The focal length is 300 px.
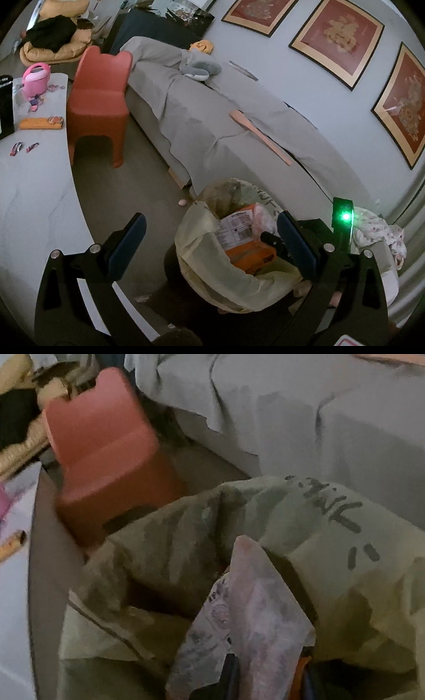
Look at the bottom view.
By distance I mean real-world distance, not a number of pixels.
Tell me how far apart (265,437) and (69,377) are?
2980 millimetres

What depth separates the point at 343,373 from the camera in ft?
1.813

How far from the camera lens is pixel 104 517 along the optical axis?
803 mm

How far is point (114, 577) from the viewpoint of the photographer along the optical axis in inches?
7.17

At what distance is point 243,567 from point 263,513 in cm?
6.5

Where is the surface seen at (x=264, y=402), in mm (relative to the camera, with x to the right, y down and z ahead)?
(103, -280, 625)

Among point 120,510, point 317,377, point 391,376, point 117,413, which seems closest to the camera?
point 391,376

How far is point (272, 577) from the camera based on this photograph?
12.4cm

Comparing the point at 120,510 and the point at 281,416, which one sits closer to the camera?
the point at 281,416

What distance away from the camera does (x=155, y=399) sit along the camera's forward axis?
1.280 metres

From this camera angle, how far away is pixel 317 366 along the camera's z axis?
615mm

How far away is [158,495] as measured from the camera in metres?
0.824

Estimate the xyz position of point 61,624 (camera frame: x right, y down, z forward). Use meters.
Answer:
(-0.257, 0.144, 0.438)

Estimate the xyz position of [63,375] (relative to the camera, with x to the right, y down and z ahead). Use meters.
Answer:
(-1.678, -1.710, 2.728)

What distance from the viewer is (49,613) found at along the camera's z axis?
0.419m

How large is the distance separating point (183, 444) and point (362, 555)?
138.3 centimetres

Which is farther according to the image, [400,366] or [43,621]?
[400,366]

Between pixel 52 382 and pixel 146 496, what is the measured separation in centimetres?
128.7

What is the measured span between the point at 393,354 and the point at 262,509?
67.2cm

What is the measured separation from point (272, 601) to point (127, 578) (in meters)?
0.103

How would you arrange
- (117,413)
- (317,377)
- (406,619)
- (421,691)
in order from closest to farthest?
(421,691)
(406,619)
(317,377)
(117,413)

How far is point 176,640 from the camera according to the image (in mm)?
178

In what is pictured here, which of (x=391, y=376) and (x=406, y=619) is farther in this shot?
(x=391, y=376)
